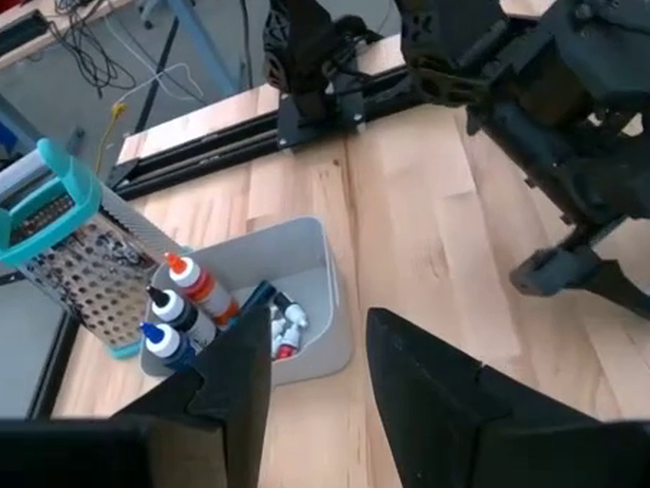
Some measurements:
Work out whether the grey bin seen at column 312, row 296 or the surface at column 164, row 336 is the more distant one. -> the grey bin seen at column 312, row 296
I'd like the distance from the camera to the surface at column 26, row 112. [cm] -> 348.9 cm
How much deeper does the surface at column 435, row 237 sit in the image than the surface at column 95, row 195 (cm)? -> 6.6 cm
